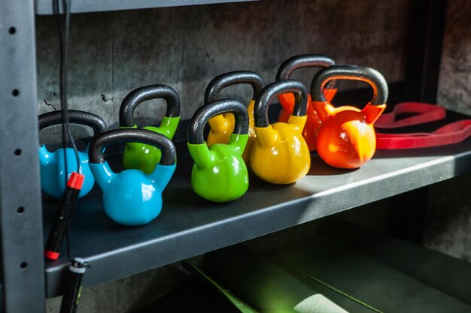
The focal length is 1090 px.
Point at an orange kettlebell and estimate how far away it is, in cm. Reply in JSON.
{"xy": [347, 120], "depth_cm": 234.4}
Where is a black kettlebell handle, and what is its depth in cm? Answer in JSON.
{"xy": [132, 138], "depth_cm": 203.6}
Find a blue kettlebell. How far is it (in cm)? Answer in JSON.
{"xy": [132, 183], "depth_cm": 203.8}
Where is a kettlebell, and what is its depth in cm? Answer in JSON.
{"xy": [281, 136], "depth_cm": 224.0}
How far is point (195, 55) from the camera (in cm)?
258.8
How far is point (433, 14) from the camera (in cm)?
297.3
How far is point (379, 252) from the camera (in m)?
2.852
